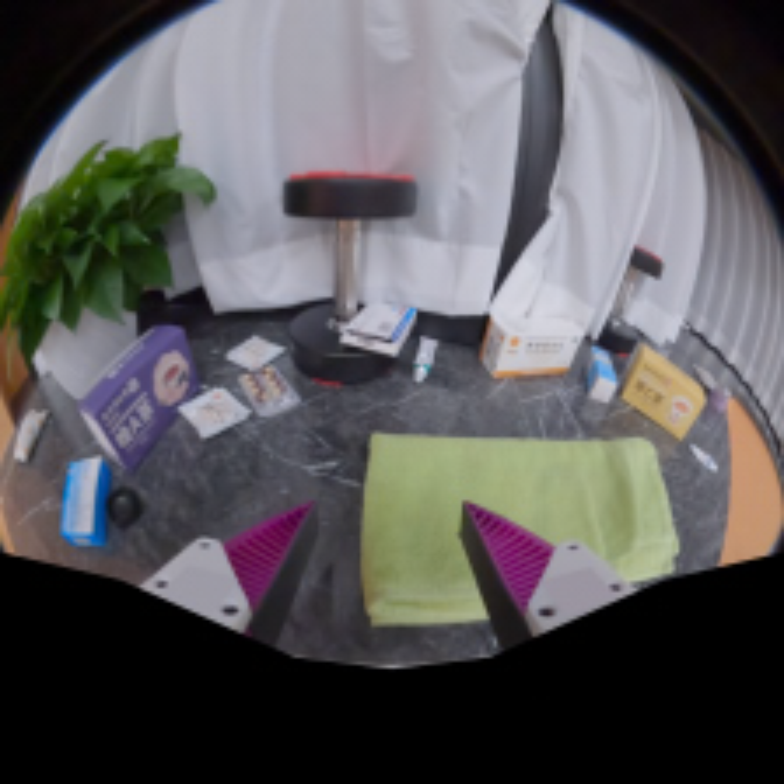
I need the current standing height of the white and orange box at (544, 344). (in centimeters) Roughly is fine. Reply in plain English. Its top is 8 cm up.
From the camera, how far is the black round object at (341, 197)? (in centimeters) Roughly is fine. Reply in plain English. I'd estimate 25 cm.
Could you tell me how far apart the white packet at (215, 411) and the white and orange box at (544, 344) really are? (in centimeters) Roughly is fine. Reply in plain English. About 47 cm, straight-line.
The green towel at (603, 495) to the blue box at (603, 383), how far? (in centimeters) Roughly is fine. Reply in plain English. I'd say 23 cm.
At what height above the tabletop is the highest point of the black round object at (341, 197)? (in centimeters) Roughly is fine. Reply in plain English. Its top is 25 cm up.
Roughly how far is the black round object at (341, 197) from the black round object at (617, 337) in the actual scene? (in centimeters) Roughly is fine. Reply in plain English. Around 67 cm.
